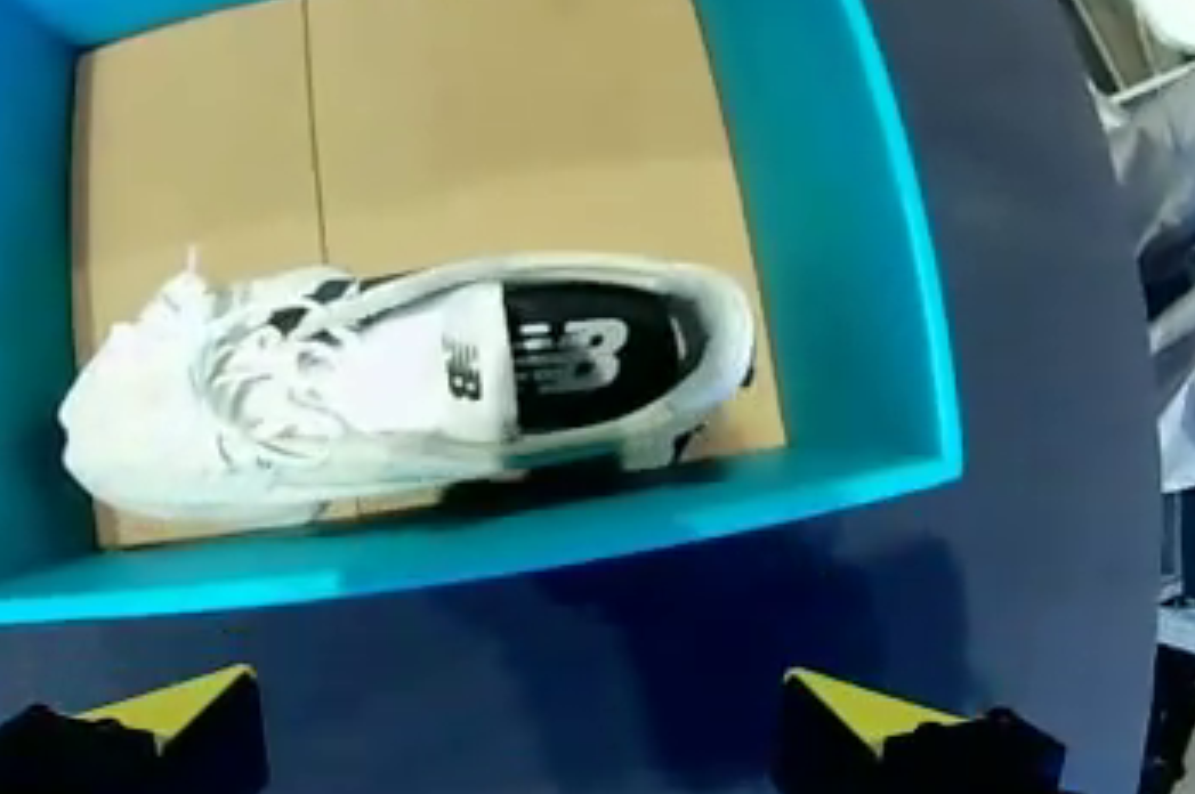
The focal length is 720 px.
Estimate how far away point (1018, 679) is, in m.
0.353
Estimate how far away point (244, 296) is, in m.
0.241
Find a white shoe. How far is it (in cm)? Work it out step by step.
Position in the image: (412, 385)
Opposite edges: (406, 276), (408, 498)
Size in the image = √((408 − 406)² + (498 − 276)²) = 222 px
True size ≈ 7.5 cm
Depth = focal length × true size ÷ size in the image = 720 × 7.5 ÷ 222 = 24.3 cm
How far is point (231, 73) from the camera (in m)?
0.329
